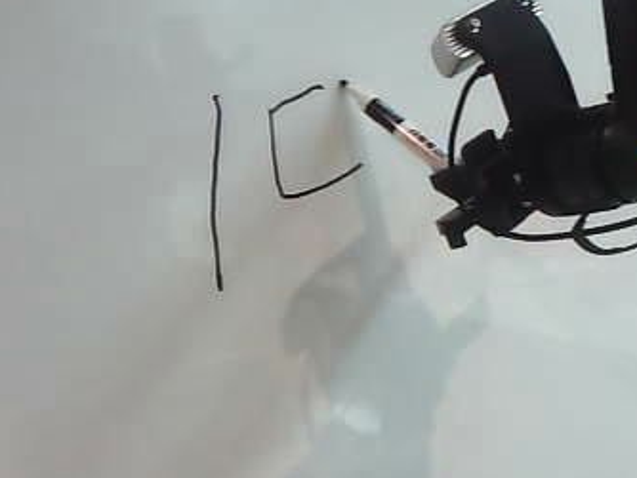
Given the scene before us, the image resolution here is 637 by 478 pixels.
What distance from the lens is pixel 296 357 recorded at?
61.2cm

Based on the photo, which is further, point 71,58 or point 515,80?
point 71,58

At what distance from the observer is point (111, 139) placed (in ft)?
1.842

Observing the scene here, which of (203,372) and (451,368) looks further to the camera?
(451,368)

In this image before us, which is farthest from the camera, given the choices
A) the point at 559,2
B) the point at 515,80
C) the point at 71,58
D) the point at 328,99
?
the point at 559,2

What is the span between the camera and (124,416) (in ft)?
1.872

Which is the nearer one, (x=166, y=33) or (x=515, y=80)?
(x=515, y=80)

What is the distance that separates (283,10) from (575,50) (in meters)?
0.246

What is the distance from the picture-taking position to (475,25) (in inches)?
17.94

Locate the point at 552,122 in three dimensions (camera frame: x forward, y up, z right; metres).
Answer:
(0.454, 0.063, 0.124)

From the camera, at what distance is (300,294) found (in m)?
0.611

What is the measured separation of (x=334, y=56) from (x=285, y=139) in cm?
6.9

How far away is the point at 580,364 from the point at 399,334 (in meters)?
0.178

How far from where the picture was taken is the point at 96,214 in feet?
1.836

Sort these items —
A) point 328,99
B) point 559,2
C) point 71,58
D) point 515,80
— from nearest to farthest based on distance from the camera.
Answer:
point 515,80 < point 71,58 < point 328,99 < point 559,2

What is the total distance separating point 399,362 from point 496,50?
269 mm

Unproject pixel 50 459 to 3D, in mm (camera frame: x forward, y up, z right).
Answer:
(555, -137, -163)

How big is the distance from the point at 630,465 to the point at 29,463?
49.0 cm

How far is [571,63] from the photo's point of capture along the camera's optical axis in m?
0.687

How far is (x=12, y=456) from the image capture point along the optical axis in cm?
54.7

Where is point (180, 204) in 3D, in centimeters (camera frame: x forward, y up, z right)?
(57.8, 2.2, -8.8)

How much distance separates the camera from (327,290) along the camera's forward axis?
0.618 metres

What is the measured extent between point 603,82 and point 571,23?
0.185ft
